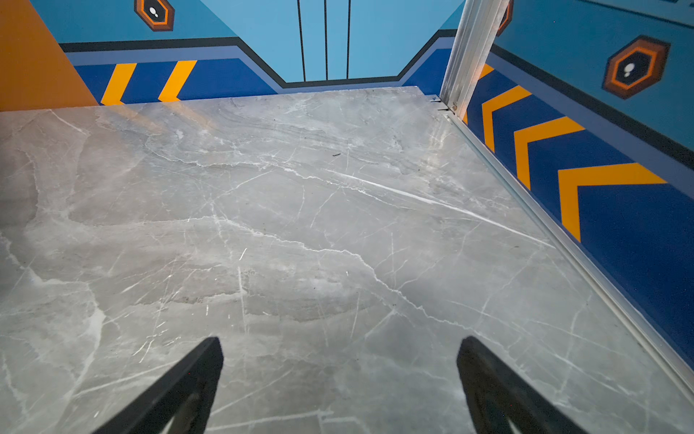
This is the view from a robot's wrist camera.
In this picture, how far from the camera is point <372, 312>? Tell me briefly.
The estimated depth of point <372, 312> from the camera is 18.0cm.

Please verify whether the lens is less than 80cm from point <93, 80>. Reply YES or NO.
YES

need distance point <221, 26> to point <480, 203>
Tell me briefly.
A straight line from point <221, 26> to point <480, 203> would be 39.9cm long.

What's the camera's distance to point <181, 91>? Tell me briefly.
Point <181, 91> is at a depth of 38.7cm.

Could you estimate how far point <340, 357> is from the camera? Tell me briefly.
The distance from the camera to point <340, 357> is 16.1cm.

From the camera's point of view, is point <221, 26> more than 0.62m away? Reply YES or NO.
NO

